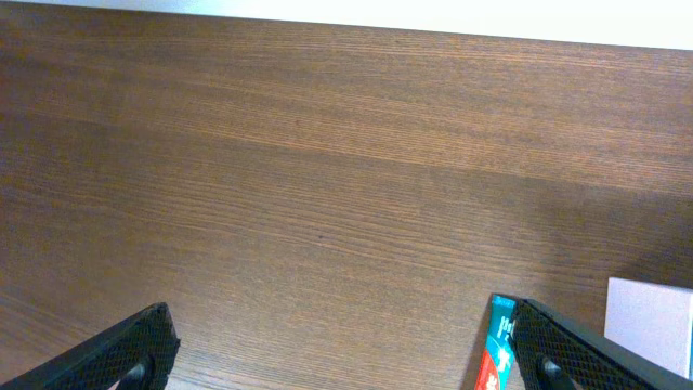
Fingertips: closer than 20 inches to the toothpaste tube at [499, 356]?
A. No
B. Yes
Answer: B. Yes
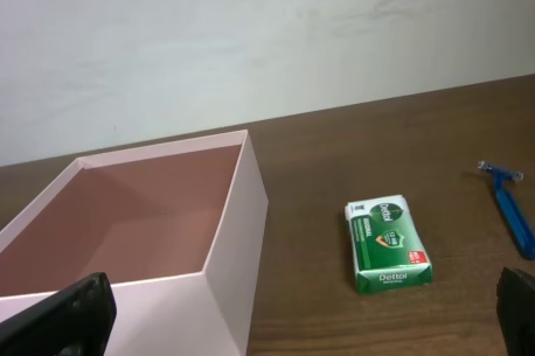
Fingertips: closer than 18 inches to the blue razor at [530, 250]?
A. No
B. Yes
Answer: B. Yes
